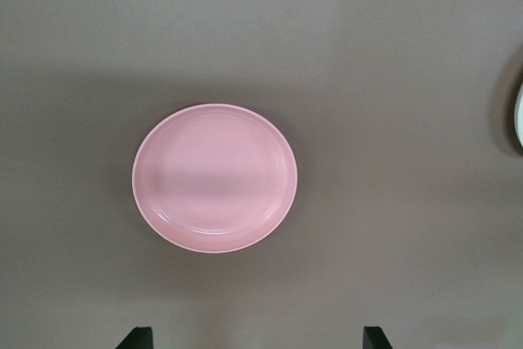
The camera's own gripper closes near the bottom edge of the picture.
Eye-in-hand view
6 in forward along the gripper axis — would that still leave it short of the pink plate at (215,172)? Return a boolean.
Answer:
True
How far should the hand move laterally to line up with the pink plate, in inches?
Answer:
2.9 left
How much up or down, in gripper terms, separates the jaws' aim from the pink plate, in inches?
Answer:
2.8 up
